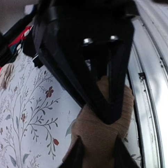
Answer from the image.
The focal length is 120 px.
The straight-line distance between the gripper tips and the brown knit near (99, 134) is 2.0 cm.
